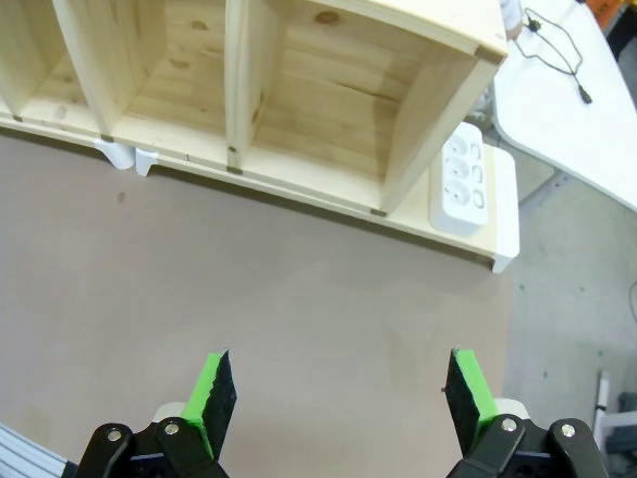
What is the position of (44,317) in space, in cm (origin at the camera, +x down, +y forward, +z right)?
(9.8, 42.0, -35.9)

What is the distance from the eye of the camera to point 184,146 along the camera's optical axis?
474 mm

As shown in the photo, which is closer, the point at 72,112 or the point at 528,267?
the point at 72,112

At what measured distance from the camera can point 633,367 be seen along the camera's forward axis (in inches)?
60.87

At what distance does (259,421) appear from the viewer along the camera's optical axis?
42.7cm

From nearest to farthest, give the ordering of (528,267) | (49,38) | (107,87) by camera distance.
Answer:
(107,87) < (49,38) < (528,267)

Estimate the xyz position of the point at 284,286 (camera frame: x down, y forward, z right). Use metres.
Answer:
(0.061, 0.498, -0.043)

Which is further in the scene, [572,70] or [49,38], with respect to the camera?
[572,70]

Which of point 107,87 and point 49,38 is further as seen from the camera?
point 49,38

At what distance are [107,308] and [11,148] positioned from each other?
34.5 centimetres

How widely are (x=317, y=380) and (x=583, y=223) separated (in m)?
2.03

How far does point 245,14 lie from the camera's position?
0.28m

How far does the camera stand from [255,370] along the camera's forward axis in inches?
17.73

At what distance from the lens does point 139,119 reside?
1.565ft

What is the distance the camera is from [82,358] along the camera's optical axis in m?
0.41

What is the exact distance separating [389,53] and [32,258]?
0.56 m

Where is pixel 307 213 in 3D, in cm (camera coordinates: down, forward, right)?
(-3.5, 54.3, -1.5)

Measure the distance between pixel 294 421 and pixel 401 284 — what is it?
23.0cm

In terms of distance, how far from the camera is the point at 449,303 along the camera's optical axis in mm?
531

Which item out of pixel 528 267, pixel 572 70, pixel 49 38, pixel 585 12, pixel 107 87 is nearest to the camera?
pixel 107 87

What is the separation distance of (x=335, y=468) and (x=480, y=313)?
0.975ft

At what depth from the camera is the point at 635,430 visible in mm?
1239

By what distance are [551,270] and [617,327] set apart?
0.56 meters
